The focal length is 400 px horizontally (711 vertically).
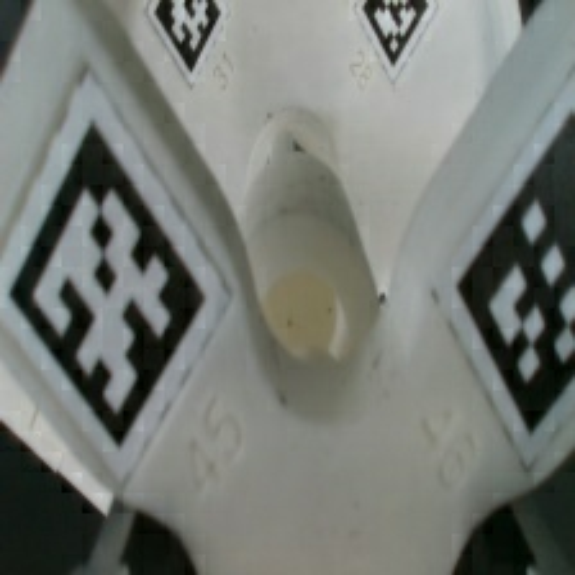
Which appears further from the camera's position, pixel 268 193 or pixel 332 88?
pixel 332 88

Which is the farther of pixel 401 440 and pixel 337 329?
pixel 337 329

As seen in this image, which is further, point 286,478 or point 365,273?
point 365,273

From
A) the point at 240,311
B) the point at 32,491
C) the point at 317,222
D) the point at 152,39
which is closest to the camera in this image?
the point at 240,311

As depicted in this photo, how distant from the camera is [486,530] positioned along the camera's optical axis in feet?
0.213

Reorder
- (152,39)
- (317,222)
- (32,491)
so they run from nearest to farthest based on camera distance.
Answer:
1. (317,222)
2. (152,39)
3. (32,491)

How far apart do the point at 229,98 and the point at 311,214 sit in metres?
0.094

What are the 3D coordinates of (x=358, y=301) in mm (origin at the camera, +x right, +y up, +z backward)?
(17, -3, -104)

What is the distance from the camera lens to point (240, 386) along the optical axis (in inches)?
2.24

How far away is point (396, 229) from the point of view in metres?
0.195

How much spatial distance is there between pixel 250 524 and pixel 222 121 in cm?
13.8

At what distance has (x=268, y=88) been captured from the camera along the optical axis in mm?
181

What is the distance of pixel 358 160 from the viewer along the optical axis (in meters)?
0.188

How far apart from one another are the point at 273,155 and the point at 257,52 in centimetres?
4.7

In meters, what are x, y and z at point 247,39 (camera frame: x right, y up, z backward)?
(-0.019, 0.060, -0.177)

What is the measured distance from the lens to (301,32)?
0.176 m

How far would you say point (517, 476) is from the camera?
0.204 ft

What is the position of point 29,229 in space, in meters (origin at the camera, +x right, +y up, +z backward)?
(-0.032, 0.004, -0.049)

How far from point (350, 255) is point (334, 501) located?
0.046 m

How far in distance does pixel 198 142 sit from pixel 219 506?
0.138 meters

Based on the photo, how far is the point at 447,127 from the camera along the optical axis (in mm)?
185

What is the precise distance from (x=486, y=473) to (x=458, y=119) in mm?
143

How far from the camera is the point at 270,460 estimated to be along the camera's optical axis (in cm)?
6.0
